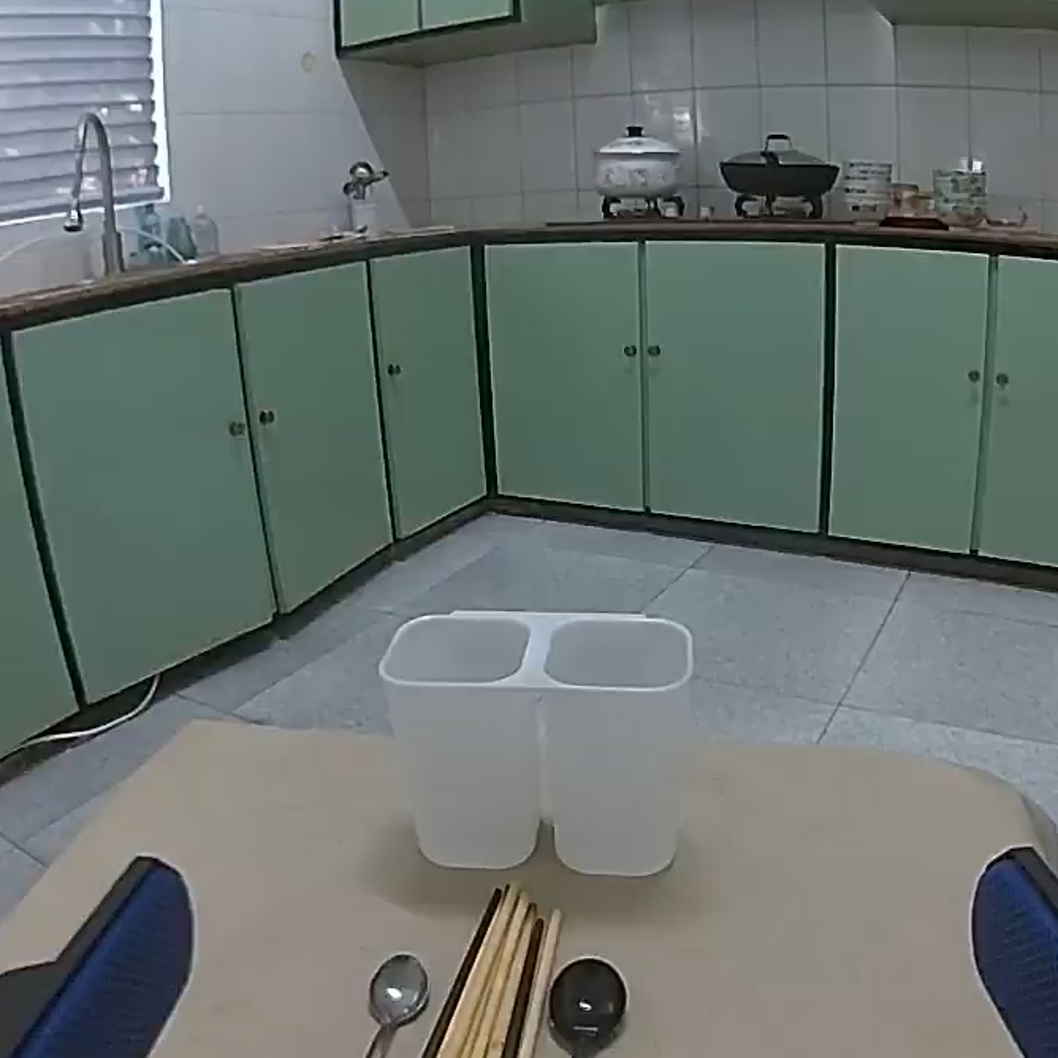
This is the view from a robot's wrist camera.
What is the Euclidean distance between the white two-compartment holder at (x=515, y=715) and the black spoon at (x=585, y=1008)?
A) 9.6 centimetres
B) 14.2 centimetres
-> B)
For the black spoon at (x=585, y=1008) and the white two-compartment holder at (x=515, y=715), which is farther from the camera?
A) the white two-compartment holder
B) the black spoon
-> A)
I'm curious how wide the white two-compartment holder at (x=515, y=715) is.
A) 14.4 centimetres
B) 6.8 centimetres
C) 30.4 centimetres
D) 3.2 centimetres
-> A)
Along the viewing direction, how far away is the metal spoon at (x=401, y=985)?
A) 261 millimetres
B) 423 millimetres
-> B)
